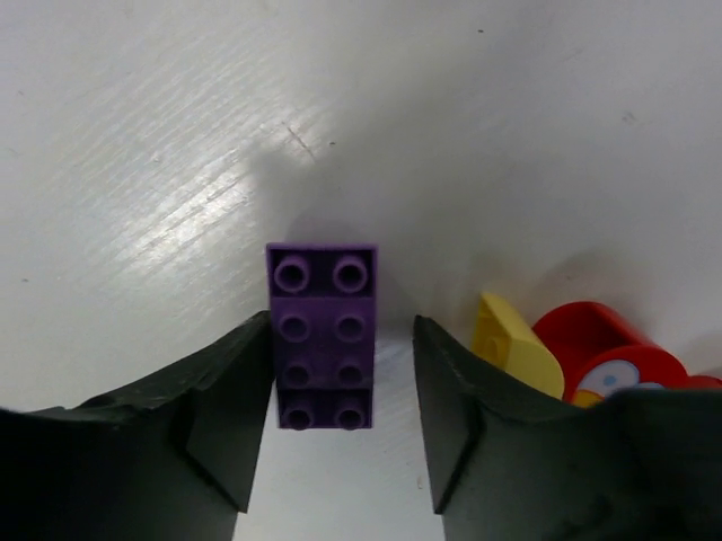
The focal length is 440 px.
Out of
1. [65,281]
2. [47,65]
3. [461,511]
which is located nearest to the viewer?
[461,511]

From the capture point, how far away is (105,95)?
0.406ft

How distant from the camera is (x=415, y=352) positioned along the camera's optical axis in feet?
0.451

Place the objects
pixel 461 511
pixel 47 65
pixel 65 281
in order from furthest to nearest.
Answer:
pixel 65 281
pixel 47 65
pixel 461 511

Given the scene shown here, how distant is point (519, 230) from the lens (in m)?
0.141

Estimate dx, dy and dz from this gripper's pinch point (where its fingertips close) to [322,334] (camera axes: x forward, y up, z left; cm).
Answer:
(-2.2, 0.0, 0.5)

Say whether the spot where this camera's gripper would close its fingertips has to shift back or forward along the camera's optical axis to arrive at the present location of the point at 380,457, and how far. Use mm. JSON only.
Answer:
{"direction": "forward", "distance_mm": 23}

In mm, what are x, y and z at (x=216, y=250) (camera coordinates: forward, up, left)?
(141, 8, 46)

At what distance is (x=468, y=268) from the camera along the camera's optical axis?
0.145 m

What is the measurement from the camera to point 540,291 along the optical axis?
0.148 meters

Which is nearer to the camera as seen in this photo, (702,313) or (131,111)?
(131,111)

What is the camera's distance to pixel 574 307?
0.148m

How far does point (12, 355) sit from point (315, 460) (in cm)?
11.4

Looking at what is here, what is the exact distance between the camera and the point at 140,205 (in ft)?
0.443

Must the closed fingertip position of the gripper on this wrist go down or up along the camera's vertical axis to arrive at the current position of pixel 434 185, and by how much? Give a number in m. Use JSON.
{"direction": "up", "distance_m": 0.044}

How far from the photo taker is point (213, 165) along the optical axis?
13.1cm

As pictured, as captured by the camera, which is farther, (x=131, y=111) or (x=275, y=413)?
(x=275, y=413)

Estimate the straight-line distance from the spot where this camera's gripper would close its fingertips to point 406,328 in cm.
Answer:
2.2

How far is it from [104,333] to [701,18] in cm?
20.4

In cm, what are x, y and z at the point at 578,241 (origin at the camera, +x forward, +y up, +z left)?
(14.2, 1.1, -7.0)

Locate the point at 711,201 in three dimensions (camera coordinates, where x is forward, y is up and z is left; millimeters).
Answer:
(139, 23, -111)

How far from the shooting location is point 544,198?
137 millimetres

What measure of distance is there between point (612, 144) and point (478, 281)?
5.7 centimetres

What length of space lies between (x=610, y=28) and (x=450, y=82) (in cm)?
4.6

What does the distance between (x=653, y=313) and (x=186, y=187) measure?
161mm

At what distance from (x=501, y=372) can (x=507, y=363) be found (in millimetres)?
31
